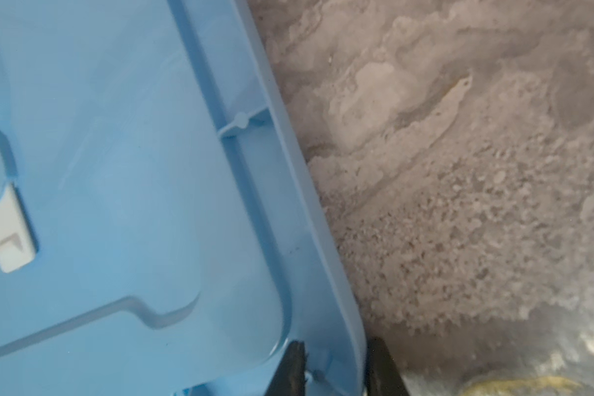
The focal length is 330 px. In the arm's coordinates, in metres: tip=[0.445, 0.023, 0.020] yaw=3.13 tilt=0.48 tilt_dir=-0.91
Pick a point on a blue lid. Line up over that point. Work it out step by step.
Blue lid: pixel (83, 103)
Where the gripper would land: (332, 352)
Offset right in the picture ≈ -0.085 m
Offset up in the picture ≈ 0.069 m
Picture right, in the arm's axes = (cos(yaw), sin(yaw)) = (cos(3.13), sin(3.13)) = (-1.000, 0.012)
Picture up, in the arm's axes = (-sin(yaw), cos(yaw)) = (-0.012, -1.000)
Move = offset right × picture right + offset up × picture up = -0.085 × (-1.000, 0.012) + 0.069 × (-0.012, -1.000) = (0.084, -0.070) m
Target = tip + move = (0.445, 0.023) + (0.084, -0.070) = (0.529, -0.047) m
Length of the move = √(0.084² + (-0.070)²) = 0.109 m
Lined up to begin with (within 0.02 m)? 0.109 ≥ 0.02, so no
